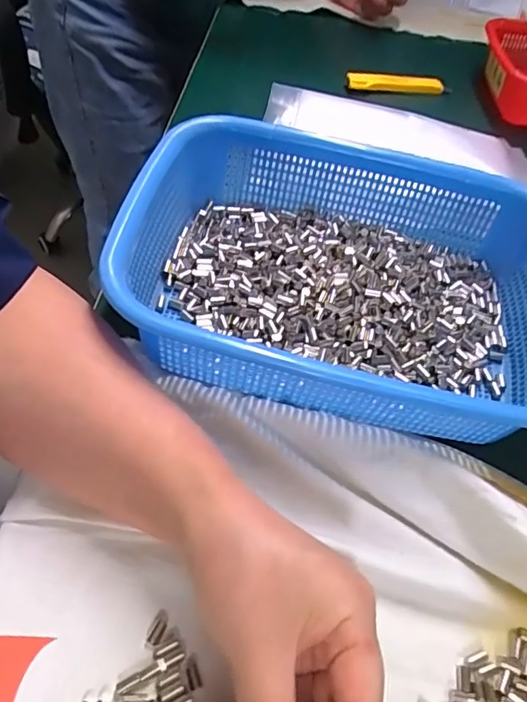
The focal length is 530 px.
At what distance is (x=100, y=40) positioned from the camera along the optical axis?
70.8 centimetres

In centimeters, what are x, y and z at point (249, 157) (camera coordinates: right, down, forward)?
(-1.1, -14.7, 40.1)

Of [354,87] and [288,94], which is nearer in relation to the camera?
[288,94]

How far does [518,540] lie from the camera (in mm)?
270

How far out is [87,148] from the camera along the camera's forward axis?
85.3 cm

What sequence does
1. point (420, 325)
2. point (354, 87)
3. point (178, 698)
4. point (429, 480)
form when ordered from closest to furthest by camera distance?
point (178, 698) → point (429, 480) → point (420, 325) → point (354, 87)

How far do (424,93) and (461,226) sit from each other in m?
0.27

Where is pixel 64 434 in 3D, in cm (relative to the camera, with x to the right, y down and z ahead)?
(-9.7, 4.1, 25.8)

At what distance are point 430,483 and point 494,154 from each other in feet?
1.32

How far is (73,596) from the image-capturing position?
0.26 meters

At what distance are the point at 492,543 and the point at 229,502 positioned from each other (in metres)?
0.14

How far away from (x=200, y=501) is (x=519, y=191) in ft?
1.02

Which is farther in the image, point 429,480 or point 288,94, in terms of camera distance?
point 288,94

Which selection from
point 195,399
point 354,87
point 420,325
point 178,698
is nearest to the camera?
point 178,698

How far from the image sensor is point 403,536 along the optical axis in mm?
286

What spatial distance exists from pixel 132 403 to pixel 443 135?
1.441 ft

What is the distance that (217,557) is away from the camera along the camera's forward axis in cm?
21.4

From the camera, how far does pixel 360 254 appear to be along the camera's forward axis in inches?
15.35

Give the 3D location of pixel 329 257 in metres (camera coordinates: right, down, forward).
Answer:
(0.048, -0.067, 0.382)

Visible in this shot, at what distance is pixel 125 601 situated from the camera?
0.866 ft

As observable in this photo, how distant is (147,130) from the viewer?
800 millimetres

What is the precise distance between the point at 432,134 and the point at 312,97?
0.13 metres

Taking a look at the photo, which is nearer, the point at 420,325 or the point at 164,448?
the point at 164,448
